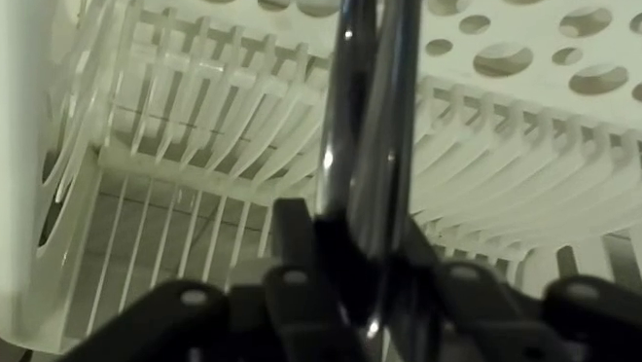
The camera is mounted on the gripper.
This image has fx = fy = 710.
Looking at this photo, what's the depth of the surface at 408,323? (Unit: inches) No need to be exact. 6 in
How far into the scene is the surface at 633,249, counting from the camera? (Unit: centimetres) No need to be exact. 39 cm
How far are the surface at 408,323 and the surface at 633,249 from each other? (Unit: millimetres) 281 mm
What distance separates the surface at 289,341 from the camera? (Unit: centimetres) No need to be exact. 10 cm
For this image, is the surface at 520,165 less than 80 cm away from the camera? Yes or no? Yes
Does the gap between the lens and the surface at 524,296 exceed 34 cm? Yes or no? No
